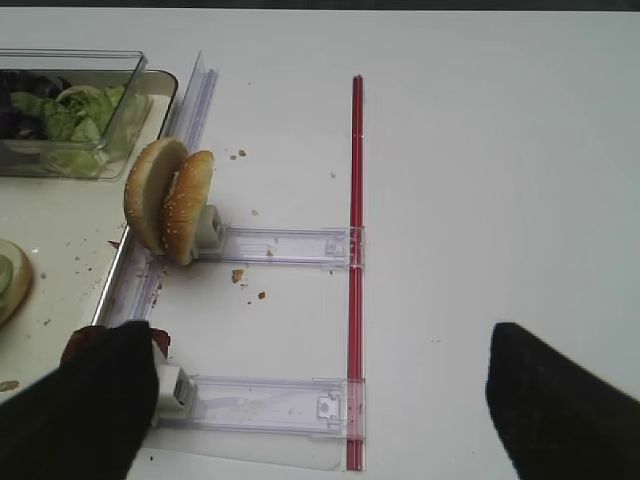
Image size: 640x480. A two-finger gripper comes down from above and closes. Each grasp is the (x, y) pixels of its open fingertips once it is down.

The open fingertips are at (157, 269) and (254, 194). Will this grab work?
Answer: No

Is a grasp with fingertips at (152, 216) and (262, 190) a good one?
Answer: No

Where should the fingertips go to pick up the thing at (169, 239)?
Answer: [[114, 222], [215, 156]]

